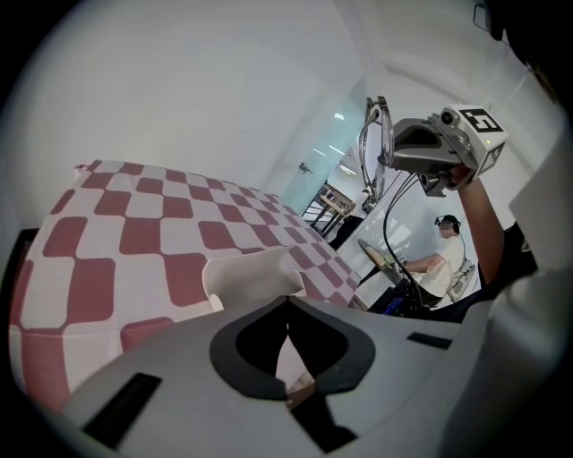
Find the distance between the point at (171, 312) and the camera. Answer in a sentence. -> Looking through the camera, the point at (171, 312) is about 0.11m away.
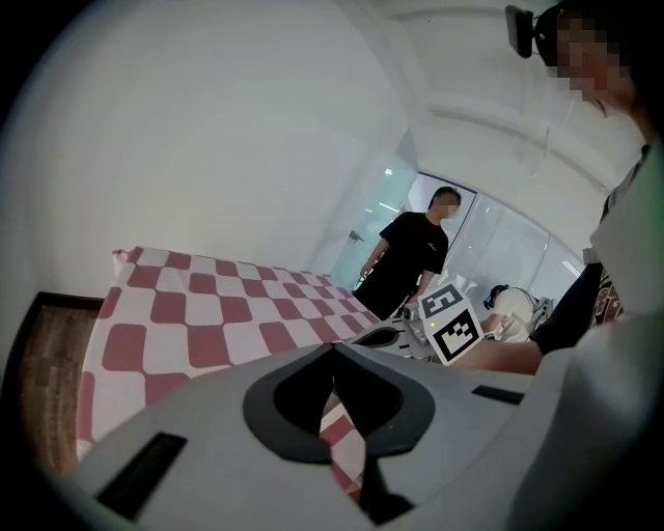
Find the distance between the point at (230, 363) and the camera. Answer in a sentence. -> Looking through the camera, the point at (230, 363) is about 0.20m away.
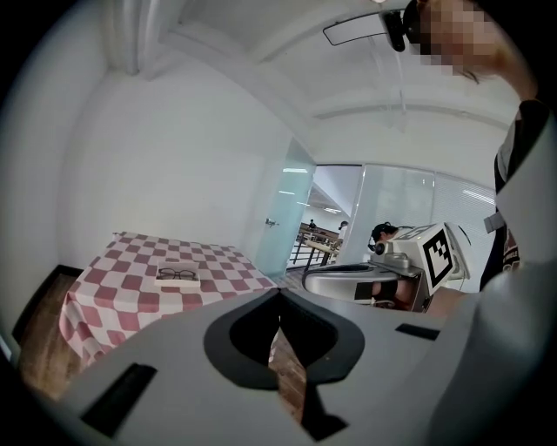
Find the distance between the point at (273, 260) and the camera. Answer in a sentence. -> Looking through the camera, the point at (273, 260) is about 2.23m away.
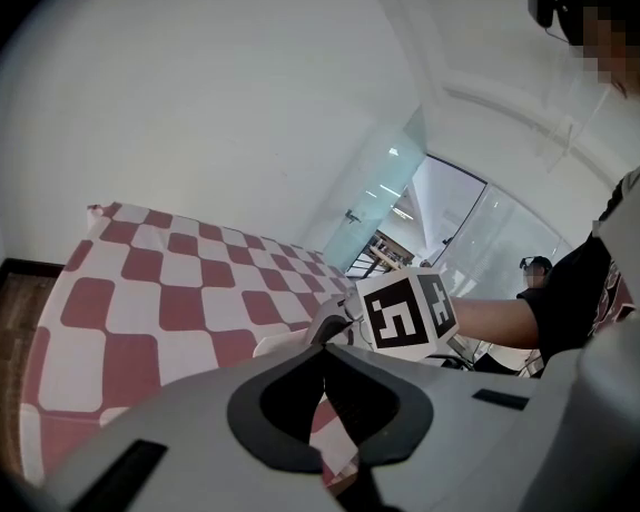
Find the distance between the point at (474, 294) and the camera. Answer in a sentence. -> Looking through the camera, the point at (474, 294) is about 1.53m away.
